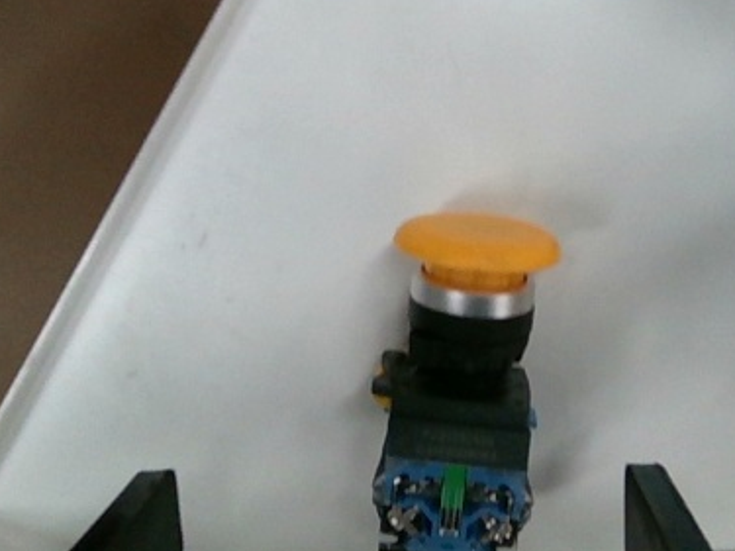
the button at pixel (473, 320) vert. offset from the gripper's centerline, wrist cam: 3 centimetres up
range to the button at pixel (473, 320): 17 centimetres
the button at pixel (473, 320) horizontal side vs hand: Right
